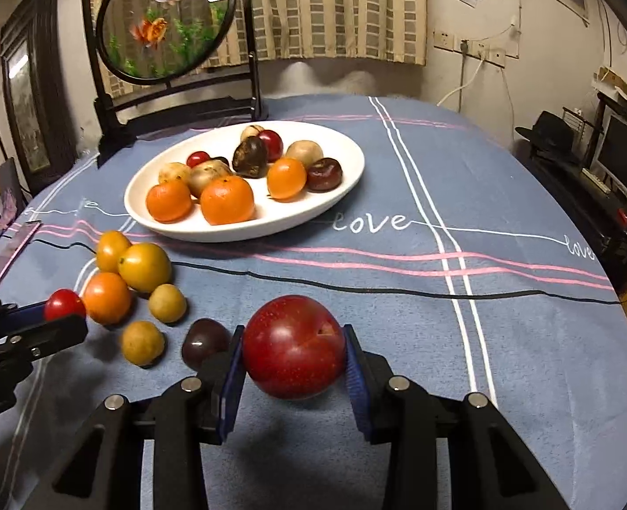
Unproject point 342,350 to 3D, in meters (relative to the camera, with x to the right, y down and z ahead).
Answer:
(0.012, 0.036, 0.099)

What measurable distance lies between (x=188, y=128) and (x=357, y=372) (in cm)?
54.9

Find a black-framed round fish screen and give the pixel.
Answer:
(166, 25)

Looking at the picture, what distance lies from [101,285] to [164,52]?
0.46m

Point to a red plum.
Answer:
[294,347]

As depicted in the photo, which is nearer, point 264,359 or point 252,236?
point 264,359

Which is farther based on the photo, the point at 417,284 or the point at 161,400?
the point at 417,284

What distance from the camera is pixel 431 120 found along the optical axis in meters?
0.41

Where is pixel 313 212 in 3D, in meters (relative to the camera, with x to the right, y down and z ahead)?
(0.000, -0.031, 0.197)

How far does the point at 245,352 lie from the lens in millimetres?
95

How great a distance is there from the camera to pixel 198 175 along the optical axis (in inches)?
9.19

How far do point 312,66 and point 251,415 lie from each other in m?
1.12

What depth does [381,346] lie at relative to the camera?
0.474 ft

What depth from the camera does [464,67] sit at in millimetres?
769

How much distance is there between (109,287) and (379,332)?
0.18 metres

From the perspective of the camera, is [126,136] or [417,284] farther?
[126,136]

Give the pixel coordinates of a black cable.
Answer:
(388, 290)

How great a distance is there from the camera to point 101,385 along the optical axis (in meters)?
0.12

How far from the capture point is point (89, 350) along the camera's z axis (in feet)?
0.45

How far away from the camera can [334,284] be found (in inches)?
7.00
